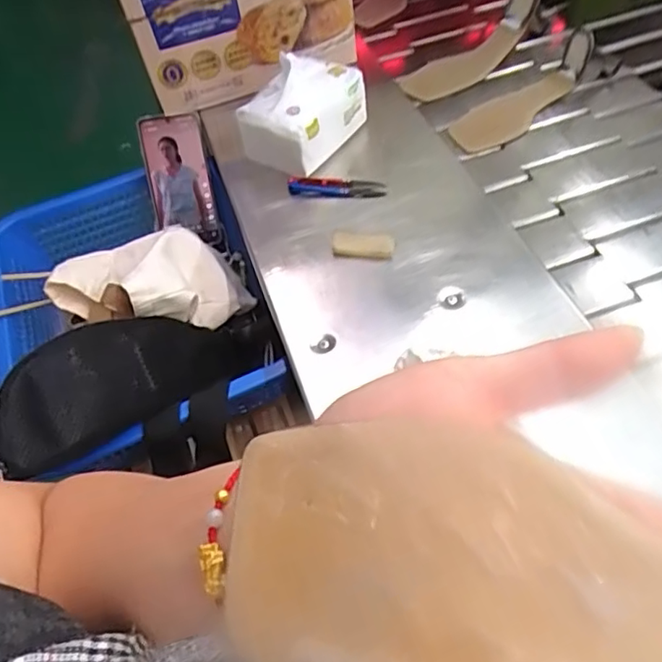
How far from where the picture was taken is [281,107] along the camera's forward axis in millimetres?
612

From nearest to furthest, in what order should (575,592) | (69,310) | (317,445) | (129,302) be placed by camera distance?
(575,592) < (317,445) < (129,302) < (69,310)

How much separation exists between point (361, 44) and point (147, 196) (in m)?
0.43

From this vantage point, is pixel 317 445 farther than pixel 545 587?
Yes

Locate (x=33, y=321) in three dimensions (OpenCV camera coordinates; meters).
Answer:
(-0.345, -0.010, 0.667)

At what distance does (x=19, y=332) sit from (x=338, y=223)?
396 mm

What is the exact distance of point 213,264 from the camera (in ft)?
2.12

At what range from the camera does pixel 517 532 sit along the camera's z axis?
0.14m

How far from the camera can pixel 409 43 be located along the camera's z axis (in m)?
0.92

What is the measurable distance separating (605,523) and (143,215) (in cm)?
78.2

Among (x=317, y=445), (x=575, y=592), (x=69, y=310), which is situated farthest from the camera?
(x=69, y=310)

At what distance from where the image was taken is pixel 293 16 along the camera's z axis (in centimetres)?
72.7

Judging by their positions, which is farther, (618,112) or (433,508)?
(618,112)

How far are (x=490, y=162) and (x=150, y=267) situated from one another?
41.5 centimetres

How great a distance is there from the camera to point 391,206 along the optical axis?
0.60m

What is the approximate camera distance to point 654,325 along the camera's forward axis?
20.53 inches

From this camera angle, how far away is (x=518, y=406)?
0.559ft

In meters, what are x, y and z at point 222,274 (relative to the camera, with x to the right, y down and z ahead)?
(-0.122, -0.064, 0.644)

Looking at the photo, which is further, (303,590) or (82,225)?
(82,225)

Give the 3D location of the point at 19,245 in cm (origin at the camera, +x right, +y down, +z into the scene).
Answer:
(-41.4, -11.4, 76.6)

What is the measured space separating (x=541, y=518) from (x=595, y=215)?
56.3cm

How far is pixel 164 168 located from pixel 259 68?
181 millimetres

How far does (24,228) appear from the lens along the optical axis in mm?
760
